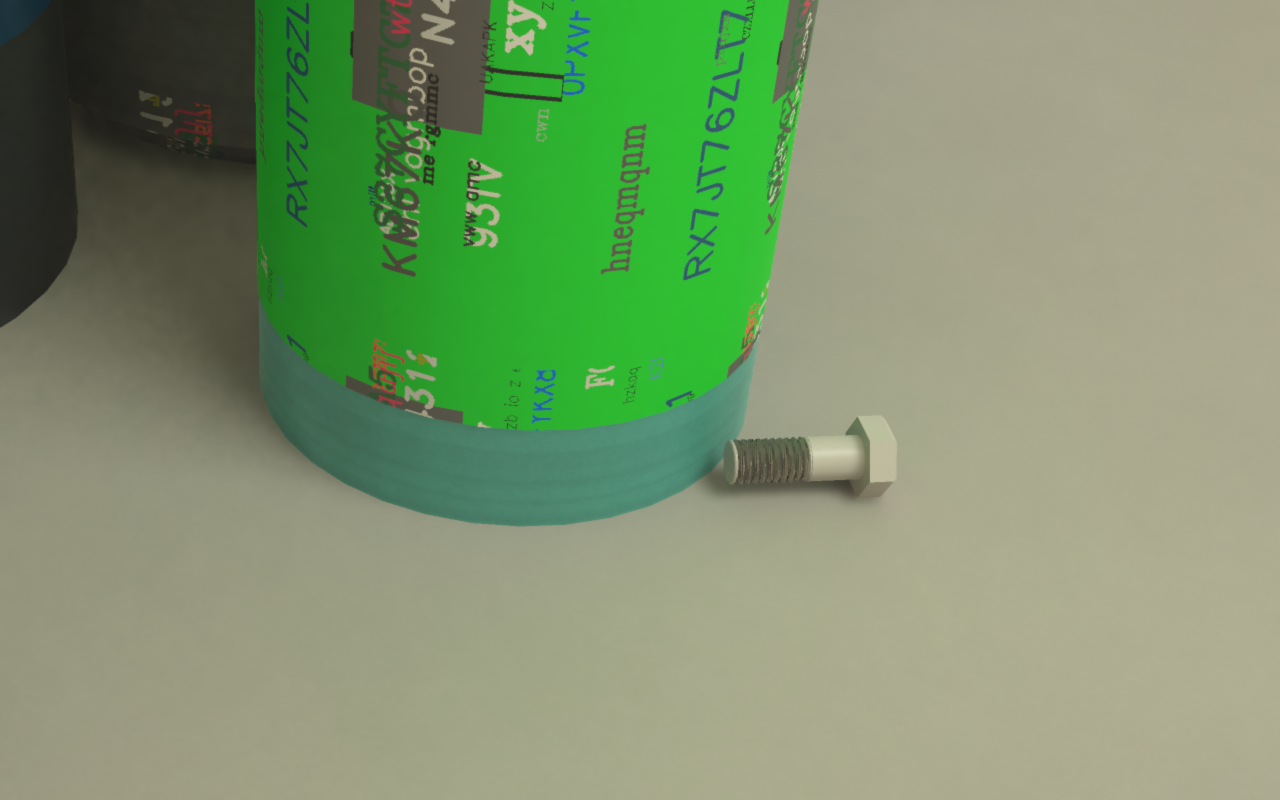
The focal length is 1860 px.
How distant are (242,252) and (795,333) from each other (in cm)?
8.3

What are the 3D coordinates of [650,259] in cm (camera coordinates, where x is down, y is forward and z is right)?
(-1.6, 21.5, 0.1)

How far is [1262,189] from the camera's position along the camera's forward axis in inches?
13.09

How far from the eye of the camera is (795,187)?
31.4cm

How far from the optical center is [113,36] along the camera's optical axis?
0.286 m

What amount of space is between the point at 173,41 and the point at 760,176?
109 millimetres

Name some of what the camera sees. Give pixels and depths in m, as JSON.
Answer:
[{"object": "bolt", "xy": [819, 458], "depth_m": 0.241}]

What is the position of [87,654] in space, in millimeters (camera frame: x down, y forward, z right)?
(28, 207, -61)

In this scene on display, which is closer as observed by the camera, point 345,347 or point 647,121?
point 647,121

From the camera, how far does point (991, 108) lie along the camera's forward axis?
1.141 feet

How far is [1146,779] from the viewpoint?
209 millimetres

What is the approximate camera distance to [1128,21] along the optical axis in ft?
1.279

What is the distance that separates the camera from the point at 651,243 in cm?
21.4

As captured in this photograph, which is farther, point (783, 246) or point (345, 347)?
point (783, 246)

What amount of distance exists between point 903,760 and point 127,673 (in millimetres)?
86

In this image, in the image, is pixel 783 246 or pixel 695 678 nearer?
pixel 695 678

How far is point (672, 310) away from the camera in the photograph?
221 millimetres

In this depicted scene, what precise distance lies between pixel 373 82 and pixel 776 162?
0.167ft
